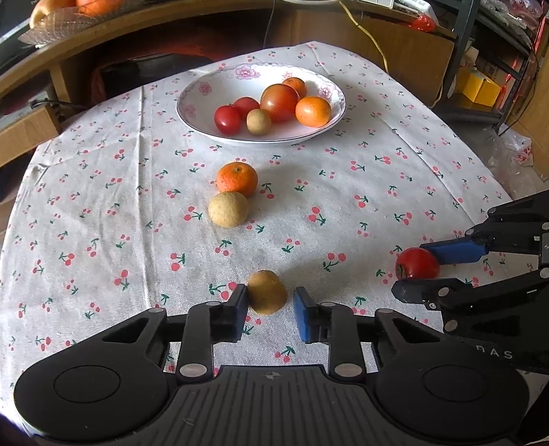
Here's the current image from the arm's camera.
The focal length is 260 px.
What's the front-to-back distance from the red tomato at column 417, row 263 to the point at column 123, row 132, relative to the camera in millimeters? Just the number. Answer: 113
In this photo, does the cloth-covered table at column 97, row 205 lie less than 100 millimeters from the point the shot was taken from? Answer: No
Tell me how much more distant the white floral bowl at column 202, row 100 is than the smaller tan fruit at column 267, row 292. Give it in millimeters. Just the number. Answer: 136
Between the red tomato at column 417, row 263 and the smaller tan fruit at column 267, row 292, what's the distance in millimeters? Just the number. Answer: 103
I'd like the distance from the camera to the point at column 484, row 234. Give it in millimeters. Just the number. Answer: 134
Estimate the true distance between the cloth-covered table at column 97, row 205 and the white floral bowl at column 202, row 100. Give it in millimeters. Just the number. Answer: 169
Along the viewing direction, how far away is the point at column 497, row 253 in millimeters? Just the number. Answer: 190
